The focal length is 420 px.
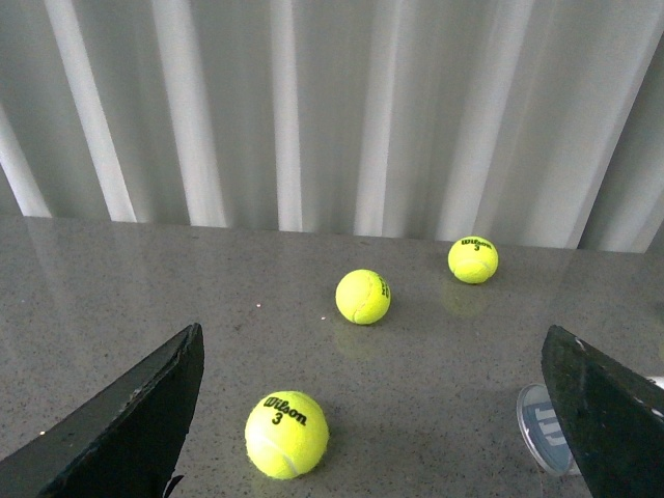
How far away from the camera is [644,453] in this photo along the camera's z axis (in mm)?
72

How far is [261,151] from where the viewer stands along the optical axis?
671 mm

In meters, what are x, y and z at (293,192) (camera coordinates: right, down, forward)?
(-0.064, -0.103, 0.685)

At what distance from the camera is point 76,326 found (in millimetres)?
490

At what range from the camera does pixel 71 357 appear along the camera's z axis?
0.448m

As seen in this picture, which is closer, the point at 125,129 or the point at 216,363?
the point at 216,363

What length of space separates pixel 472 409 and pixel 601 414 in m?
0.368

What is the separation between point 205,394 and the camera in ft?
1.358

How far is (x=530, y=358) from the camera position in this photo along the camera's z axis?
0.481 metres

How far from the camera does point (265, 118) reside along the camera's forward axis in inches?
25.07

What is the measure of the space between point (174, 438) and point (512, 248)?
0.721 metres

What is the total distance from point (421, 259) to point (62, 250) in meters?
0.560

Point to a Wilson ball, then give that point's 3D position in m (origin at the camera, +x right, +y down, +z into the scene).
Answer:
(287,434), at (-0.034, 0.138, 0.319)

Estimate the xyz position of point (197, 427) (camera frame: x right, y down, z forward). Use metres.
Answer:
(-0.124, 0.160, 0.382)

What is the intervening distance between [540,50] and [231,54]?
0.432 meters

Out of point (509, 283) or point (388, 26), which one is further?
point (509, 283)

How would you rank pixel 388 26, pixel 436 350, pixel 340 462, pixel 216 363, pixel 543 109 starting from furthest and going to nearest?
pixel 543 109, pixel 388 26, pixel 436 350, pixel 216 363, pixel 340 462

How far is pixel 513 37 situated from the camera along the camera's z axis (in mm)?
545
